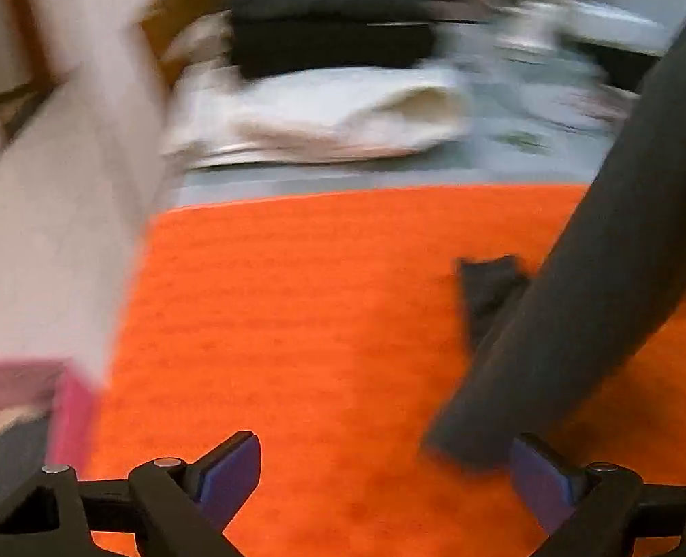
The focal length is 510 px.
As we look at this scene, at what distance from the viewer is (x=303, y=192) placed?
17.51 inches

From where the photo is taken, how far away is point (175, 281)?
1.231ft

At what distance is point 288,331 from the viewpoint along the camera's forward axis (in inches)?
13.23

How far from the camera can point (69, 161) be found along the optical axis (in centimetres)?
207.4

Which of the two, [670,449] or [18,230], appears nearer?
[670,449]

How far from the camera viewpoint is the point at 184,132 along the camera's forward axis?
45.6cm

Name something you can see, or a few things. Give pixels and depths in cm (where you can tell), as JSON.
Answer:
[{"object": "dark grey garment", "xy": [634, 252]}, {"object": "orange mat", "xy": [294, 320], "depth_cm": 34.2}]

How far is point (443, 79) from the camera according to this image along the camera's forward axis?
47.6 cm

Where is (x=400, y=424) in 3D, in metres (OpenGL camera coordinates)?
(0.032, -0.083, -0.283)

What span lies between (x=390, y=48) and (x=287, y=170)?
0.163 metres

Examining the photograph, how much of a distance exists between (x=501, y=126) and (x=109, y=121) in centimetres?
99.4

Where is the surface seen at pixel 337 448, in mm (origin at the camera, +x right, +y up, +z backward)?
(-4, -95, -274)

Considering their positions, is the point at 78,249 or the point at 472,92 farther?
the point at 78,249

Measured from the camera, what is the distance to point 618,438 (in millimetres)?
261

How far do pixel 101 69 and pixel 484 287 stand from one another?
3.557 ft

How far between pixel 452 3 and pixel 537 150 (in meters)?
0.435

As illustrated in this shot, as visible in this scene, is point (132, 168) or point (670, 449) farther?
point (132, 168)

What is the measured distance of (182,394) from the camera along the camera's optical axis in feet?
1.002
